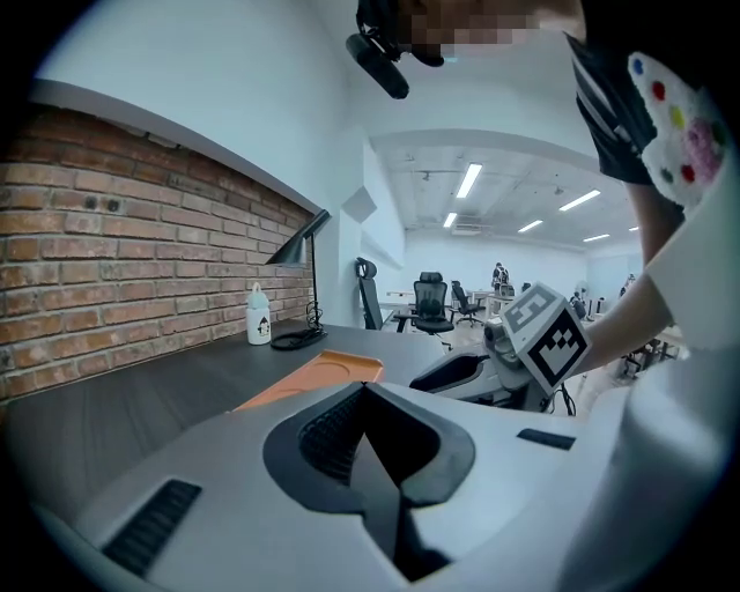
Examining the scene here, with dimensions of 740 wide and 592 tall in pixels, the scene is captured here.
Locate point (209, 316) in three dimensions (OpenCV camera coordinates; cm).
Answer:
(-59.4, 7.2, 51.7)

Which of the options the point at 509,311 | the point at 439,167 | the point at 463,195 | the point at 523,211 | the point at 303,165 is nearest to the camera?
the point at 509,311

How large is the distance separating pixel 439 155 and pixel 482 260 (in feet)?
10.744

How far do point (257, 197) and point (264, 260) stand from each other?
0.308 metres

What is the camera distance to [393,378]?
41.0cm

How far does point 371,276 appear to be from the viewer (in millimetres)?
1471

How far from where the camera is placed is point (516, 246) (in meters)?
4.253

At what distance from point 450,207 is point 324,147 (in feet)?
14.879

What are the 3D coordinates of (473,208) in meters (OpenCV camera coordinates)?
(2.956, -2.503, 4.191)

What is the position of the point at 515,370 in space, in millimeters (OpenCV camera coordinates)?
(140, 70, 130)

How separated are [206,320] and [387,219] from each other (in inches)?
122.50

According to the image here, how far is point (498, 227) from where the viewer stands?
434.6 cm

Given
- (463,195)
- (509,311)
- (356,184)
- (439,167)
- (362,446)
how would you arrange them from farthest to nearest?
(463,195) → (439,167) → (356,184) → (362,446) → (509,311)

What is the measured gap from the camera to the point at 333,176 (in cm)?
107.0

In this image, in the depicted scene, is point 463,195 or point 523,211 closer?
point 463,195

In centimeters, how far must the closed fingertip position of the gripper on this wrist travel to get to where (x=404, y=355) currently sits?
47.5

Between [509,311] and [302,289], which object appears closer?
[509,311]

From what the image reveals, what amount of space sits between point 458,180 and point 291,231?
3.702 metres

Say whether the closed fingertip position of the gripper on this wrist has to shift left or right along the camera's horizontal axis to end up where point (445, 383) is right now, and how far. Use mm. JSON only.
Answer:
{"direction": "right", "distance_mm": 97}

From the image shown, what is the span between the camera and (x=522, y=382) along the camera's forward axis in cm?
11.8

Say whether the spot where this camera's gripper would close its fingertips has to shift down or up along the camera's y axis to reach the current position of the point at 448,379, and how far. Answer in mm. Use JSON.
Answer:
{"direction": "down", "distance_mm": 60}

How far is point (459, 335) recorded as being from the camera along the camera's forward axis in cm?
305.1

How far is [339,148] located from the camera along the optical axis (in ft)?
3.411

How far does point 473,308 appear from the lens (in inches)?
140.13

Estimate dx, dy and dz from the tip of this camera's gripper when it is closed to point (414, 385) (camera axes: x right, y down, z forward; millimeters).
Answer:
(53, 66, 106)

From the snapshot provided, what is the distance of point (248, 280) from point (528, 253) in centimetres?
656.3

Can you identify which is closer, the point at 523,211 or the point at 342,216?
the point at 342,216
